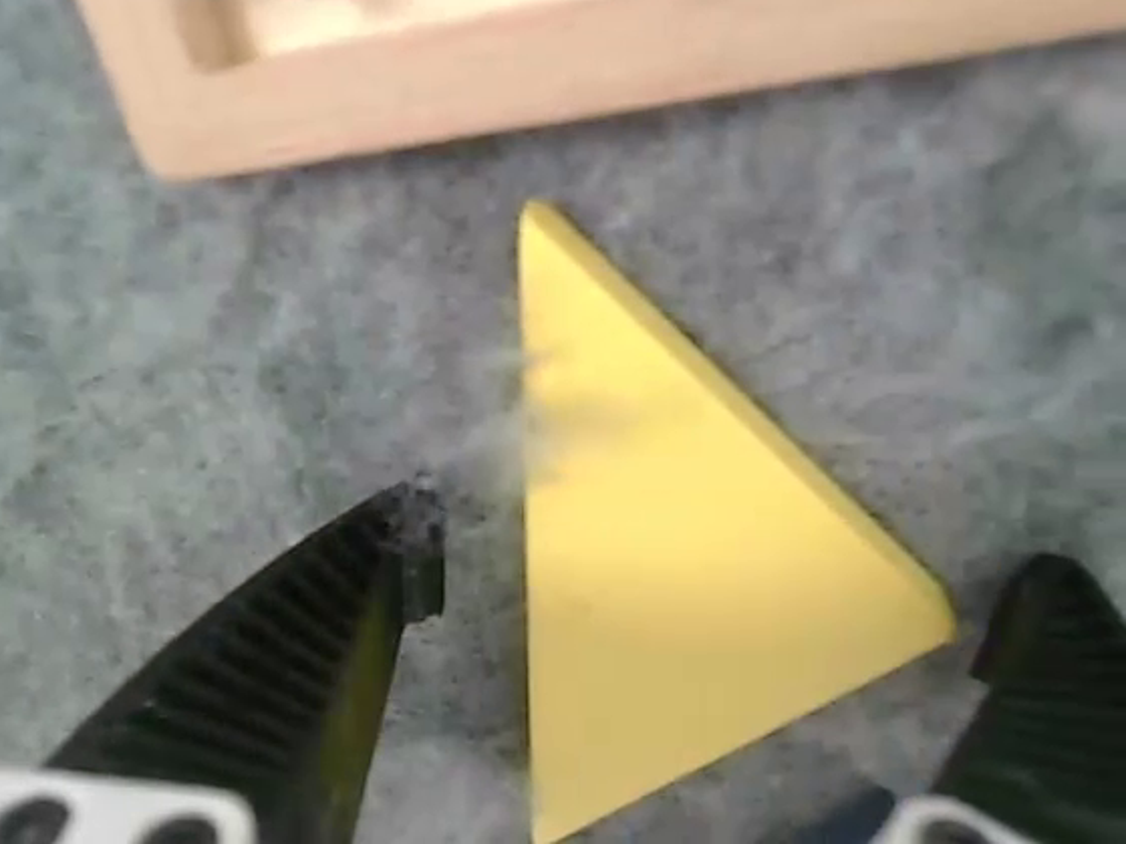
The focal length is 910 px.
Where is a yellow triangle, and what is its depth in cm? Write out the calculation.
Pixel: (716, 593)
Endpoints: (525, 523), (866, 516)
Size in the image = √((866 − 525)² + (523 − 516)²) = 341 px
True size ≈ 4.0 cm
Distance = focal length × true size ÷ size in the image = 910 × 4.0 ÷ 341 = 10.7 cm
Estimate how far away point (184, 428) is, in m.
0.120
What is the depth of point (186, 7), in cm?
8.8
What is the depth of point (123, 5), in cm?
8.7
